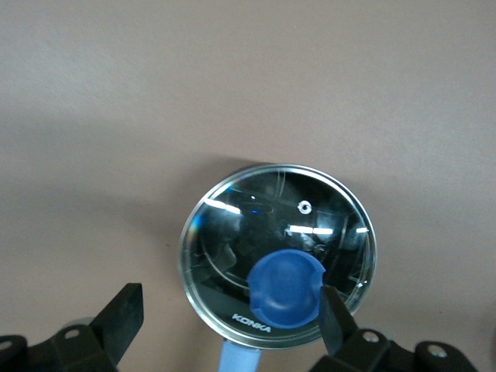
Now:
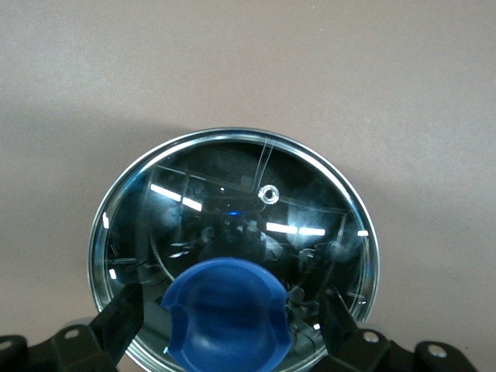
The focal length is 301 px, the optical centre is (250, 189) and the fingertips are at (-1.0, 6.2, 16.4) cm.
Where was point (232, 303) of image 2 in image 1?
[289, 278]
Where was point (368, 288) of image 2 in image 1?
[367, 271]
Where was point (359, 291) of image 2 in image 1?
[360, 275]
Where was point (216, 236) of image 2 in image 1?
[270, 236]
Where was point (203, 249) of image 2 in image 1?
[263, 246]
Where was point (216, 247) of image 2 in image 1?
[272, 243]
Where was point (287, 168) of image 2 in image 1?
[314, 188]
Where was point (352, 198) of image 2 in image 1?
[357, 207]
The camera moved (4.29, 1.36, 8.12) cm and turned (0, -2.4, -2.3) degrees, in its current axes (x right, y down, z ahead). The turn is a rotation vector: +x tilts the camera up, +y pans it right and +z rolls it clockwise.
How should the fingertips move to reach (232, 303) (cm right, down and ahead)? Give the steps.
In image 1: (289, 278)
Lens distortion: small
Corrected for the turn = (289, 278) rotated by (0, 2.4, 2.3) degrees = (298, 280)
Shift in x = 298 - 232 = 66 px
Pixels from centre = 298 - 250 = 48 px
Depth = (focal length · move right - pixels from centre · move ahead) / shift = (301 · 4.29 - 48 · 8.12) / 66 = (1291.29 - 389.76) / 66 = 901.53 / 66 = 13.7 cm
Right of the camera = (x - centre x) · depth / focal length = (232 - 250) · 13.7 / 301 = -0.8 cm
Down from the camera = (y - centre y) · depth / focal length = (303 - 189) · 13.7 / 301 = 5.2 cm
From the fingertips = (right, down, depth) - fingertips = (-0.8, 5.2, 13.7) - (-1.0, 6.2, 16.4) = (0.2, -1.0, -2.7) cm
Would closing now pinch that exact spot? maybe
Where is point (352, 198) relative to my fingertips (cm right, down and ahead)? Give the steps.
In image 1: (357, 207)
Lens distortion: small
Corrected for the turn = (357, 207) rotated by (0, 2.4, 2.3) degrees = (371, 212)
Shift in x = 371 - 352 = 19 px
Pixels from centre = 371 - 250 = 121 px
Depth = (focal length · move right - pixels from centre · move ahead) / shift = (301 · 4.29 - 121 · 8.12) / 19 = (1291.29 - 982.52) / 19 = 308.77 / 19 = 16.3 cm
Right of the camera = (x - centre x) · depth / focal length = (352 - 250) · 16.3 / 301 = 5.5 cm
Down from the camera = (y - centre y) · depth / focal length = (198 - 189) · 16.3 / 301 = 0.5 cm
From the fingertips = (right, down, depth) - fingertips = (5.5, 0.5, 16.3) - (-1.0, 6.2, 16.4) = (6.5, -5.7, -0.1) cm
Would closing now pinch that exact spot? no
